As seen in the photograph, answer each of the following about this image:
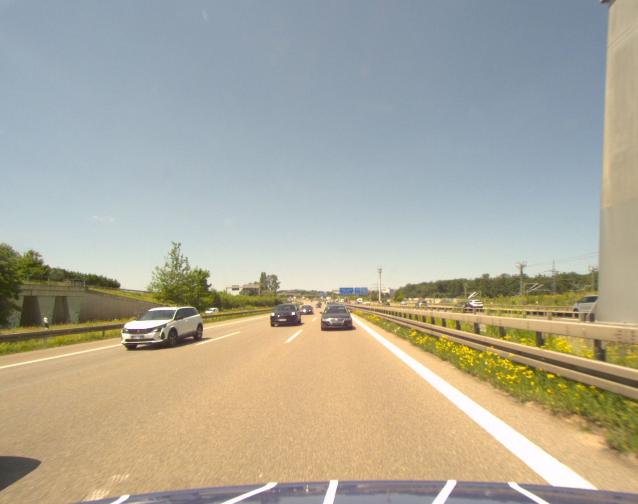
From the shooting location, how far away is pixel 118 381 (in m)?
7.99

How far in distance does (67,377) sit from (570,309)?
46.4m

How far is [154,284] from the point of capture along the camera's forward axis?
44.4 meters

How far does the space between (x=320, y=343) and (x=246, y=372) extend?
600cm

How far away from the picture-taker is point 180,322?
48.5 ft

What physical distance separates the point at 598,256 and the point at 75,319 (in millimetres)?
54038

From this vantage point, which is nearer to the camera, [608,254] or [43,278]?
[608,254]

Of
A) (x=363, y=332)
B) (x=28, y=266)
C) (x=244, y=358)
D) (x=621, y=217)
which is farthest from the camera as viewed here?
(x=28, y=266)

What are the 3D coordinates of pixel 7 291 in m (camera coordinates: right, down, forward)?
(-21.30, 2.83, 24.70)

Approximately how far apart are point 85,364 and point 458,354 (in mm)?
11235

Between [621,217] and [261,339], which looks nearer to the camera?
[621,217]

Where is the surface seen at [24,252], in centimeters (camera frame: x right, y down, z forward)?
(-3722, 44, 4627)

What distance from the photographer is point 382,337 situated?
50.9 ft

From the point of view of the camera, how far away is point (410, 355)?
10137 millimetres

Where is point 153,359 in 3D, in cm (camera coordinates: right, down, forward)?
(-544, 357, 1124)

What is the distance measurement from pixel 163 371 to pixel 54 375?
9.68 feet

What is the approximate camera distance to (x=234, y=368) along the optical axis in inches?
359

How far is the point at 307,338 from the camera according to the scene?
631 inches

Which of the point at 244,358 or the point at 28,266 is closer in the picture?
the point at 244,358

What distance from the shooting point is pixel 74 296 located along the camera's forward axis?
4566 cm

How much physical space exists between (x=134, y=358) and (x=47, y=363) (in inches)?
105

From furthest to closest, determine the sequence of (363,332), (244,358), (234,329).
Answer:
(234,329) → (363,332) → (244,358)

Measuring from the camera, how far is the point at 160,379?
7.95 meters
